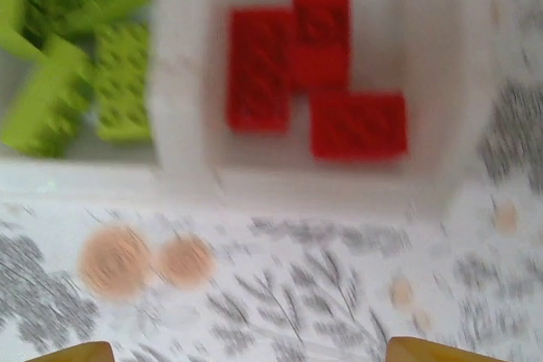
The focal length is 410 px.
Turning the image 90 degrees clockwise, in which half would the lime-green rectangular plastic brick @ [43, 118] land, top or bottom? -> Top.
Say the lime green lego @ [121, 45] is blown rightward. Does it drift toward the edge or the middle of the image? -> The middle.
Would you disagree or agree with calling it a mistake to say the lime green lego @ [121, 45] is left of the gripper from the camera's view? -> Disagree.
